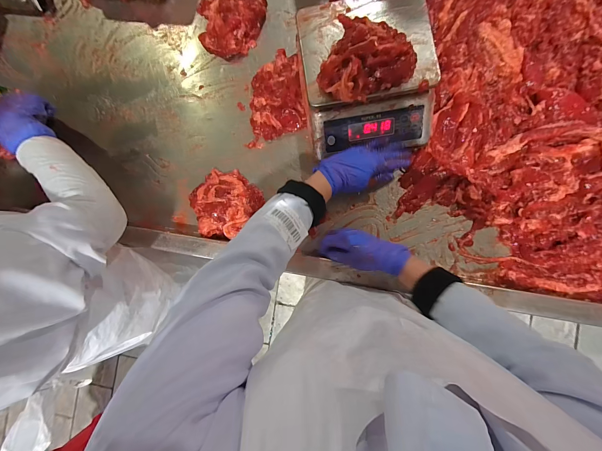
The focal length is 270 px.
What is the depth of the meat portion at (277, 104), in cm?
57.0
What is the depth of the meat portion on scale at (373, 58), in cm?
43.9
